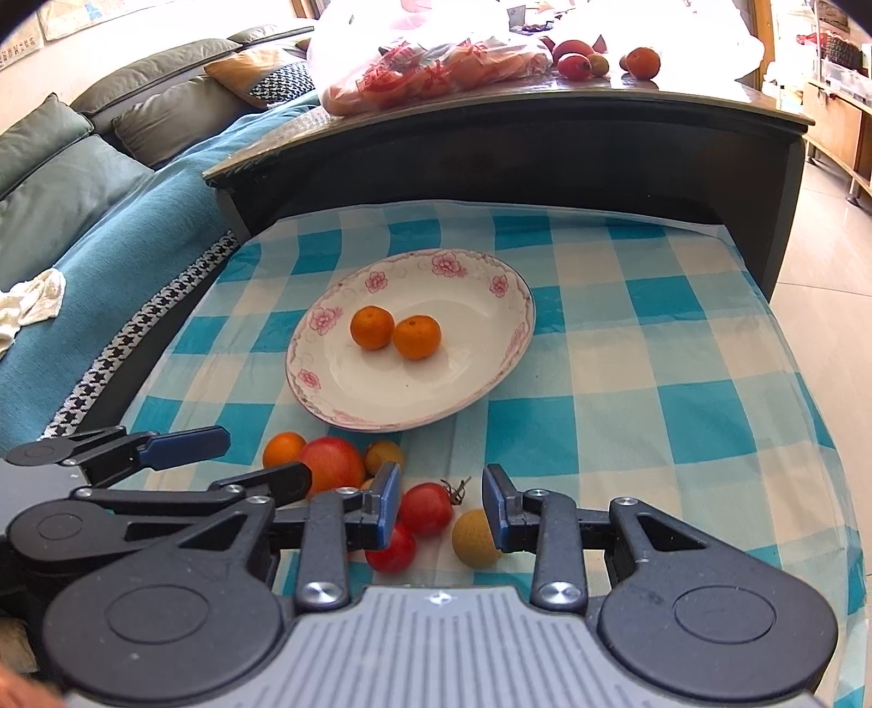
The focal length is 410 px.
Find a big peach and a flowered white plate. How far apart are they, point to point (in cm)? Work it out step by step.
Big peach: pixel (334, 461), depth: about 22.0 cm
Flowered white plate: pixel (483, 308), depth: about 31.3 cm
Difference across the image: about 13.7 cm
Depth difference = 31.3 - 22.0 = 9.3 cm
Straight-line distance = sqrt(difference across the image^2 + depth difference^2) = sqrt(13.7^2 + 9.3^2) = 16.6 cm
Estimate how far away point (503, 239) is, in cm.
37.7
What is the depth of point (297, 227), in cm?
43.0
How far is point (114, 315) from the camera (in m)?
0.327
